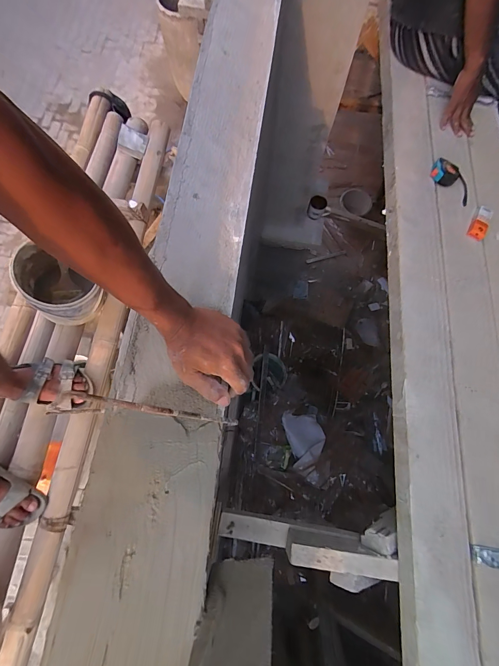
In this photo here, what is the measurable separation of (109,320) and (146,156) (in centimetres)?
54.8

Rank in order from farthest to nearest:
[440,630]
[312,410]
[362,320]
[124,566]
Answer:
[362,320]
[312,410]
[440,630]
[124,566]

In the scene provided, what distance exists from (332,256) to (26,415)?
1.922 meters

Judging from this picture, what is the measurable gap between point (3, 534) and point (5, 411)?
10.76 inches

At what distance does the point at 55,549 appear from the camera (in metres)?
0.747

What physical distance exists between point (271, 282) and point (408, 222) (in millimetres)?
1353

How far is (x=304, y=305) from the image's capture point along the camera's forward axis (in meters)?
2.125

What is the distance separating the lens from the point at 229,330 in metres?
0.386

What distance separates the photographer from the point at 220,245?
45.3 cm

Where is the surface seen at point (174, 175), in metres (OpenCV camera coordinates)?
(-0.111, -0.234, 0.477)

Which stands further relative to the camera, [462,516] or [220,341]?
[462,516]

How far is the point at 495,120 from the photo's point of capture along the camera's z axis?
3.116 ft

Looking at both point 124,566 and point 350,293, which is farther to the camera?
point 350,293

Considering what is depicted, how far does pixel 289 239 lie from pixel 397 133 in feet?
2.024

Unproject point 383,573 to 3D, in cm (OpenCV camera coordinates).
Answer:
(27.2, 48.8, 65.2)

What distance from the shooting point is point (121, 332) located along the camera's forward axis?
86.3cm

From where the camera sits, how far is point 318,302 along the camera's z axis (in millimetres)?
2121

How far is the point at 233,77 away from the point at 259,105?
0.080 m

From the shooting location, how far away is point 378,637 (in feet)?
4.349

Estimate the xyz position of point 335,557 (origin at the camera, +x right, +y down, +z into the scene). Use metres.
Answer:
(0.176, 0.459, 0.657)

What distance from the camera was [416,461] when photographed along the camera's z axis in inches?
26.14

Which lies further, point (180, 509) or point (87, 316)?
point (87, 316)

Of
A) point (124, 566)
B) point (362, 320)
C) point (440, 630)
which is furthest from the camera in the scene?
point (362, 320)
